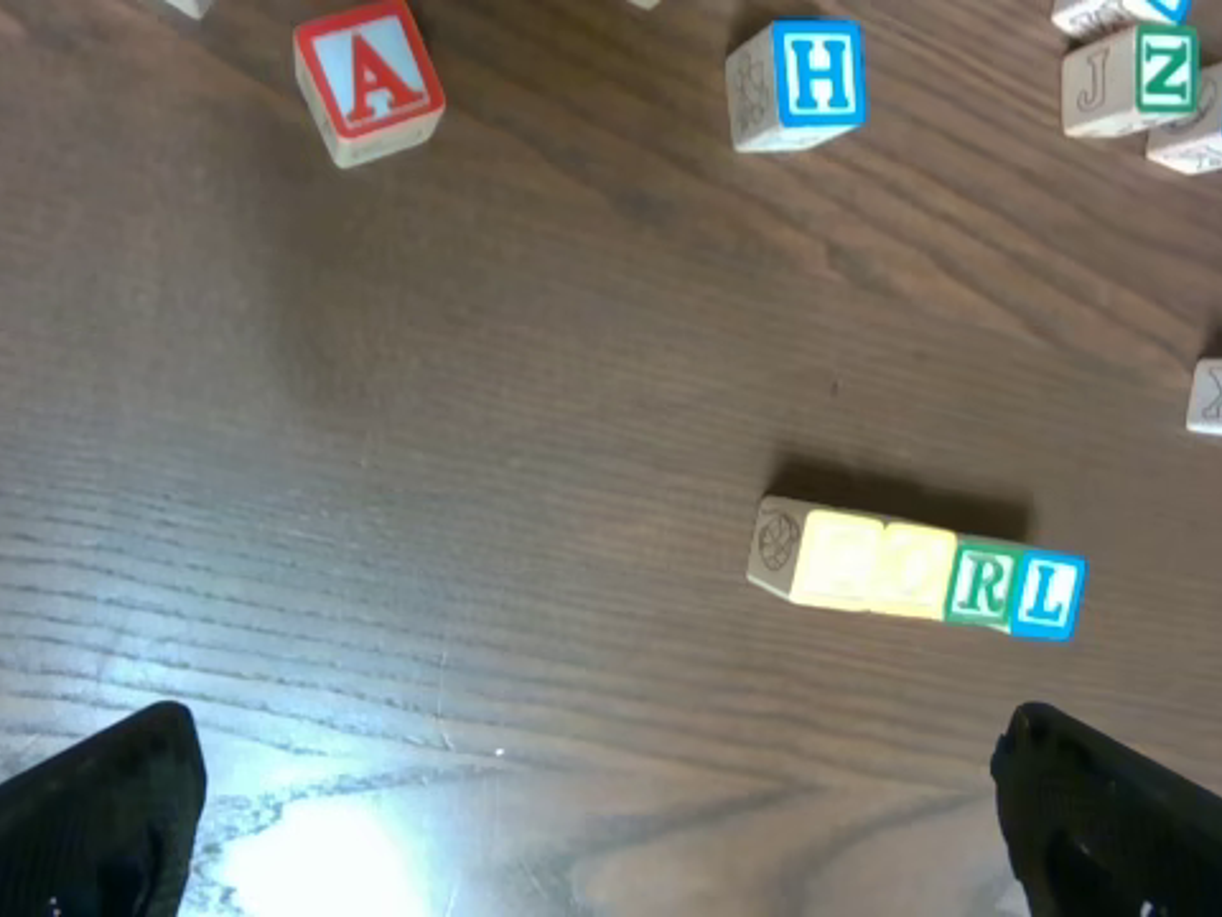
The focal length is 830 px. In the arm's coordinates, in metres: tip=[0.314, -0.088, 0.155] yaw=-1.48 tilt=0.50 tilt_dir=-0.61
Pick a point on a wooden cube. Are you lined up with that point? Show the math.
Wooden cube: at (367, 80)
Going straight down, the gripper lands at: (405, 529)
Gap right in the image ≈ -0.013 m
Gap up in the image ≈ 0.119 m
Image right, in the arm's axes = (cos(yaw), sin(yaw)) = (cos(-1.48), sin(-1.48)) = (0.091, -0.996)
Image up, in the arm's axes = (-sin(yaw), cos(yaw)) = (0.996, 0.091)
Move = gap right × image right + gap up × image up = -0.013 × (0.091, -0.996) + 0.119 × (0.996, 0.091) = (0.117, 0.024) m
Goal = tip + move = (0.314, -0.088) + (0.117, 0.024) = (0.431, -0.064) m
Distance to move = √(0.117² + 0.024²) = 0.119 m
Lined up (within 0.02 m)? 0.119 ≥ 0.02, so no
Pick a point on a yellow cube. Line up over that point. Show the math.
Yellow cube: at (917, 546)
Going straight down, the gripper lands at: (405, 529)
Gap right in the image ≈ 0.160 m
Gap up in the image ≈ -0.007 m
Image right, in the arm's axes = (cos(yaw), sin(yaw)) = (cos(-1.48), sin(-1.48)) = (0.091, -0.996)
Image up, in the arm's axes = (-sin(yaw), cos(yaw)) = (0.996, 0.091)
Move = gap right × image right + gap up × image up = 0.160 × (0.091, -0.996) + (-0.007) × (0.996, 0.091) = (0.008, -0.160) m
Goal = tip + move = (0.314, -0.088) + (0.008, -0.160) = (0.322, -0.248) m
Distance to move = √(0.008² + (-0.160)²) = 0.160 m
Lined up to begin with (within 0.02 m)? 0.160 ≥ 0.02, so no
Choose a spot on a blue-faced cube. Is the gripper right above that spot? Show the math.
Blue-faced cube: at (798, 85)
Going straight down, the gripper lands at: (405, 529)
Gap right in the image ≈ 0.108 m
Gap up in the image ≈ 0.133 m
Image right, in the arm's axes = (cos(yaw), sin(yaw)) = (cos(-1.48), sin(-1.48)) = (0.091, -0.996)
Image up, in the arm's axes = (-sin(yaw), cos(yaw)) = (0.996, 0.091)
Move = gap right × image right + gap up × image up = 0.108 × (0.091, -0.996) + 0.133 × (0.996, 0.091) = (0.142, -0.095) m
Goal = tip + move = (0.314, -0.088) + (0.142, -0.095) = (0.456, -0.183) m
Distance to move = √(0.142² + (-0.095)²) = 0.171 m
Lined up (within 0.02 m)? 0.171 ≥ 0.02, so no
